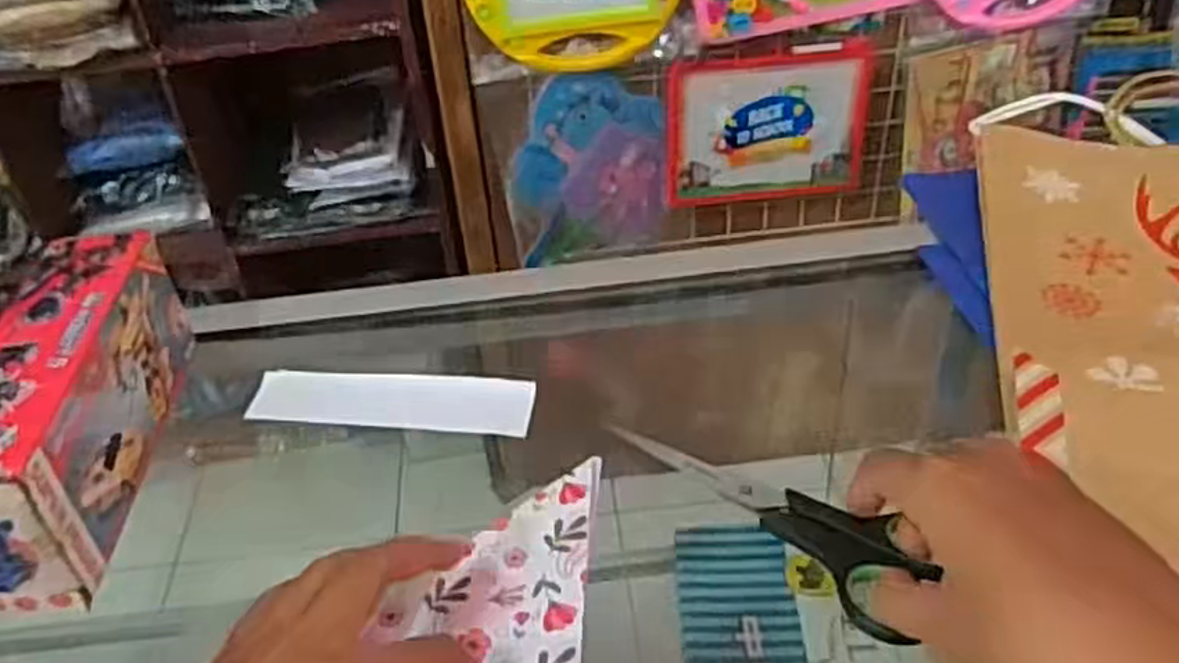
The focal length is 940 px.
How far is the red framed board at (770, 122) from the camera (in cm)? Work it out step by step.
Endpoints: (667, 122), (867, 122)
True size ≈ 28.7 cm
Apparent size = 867 - 667 = 200 px
Distance from the camera = focal length × true size / apparent size = 940 × 28.7 / 200 = 134.9 cm
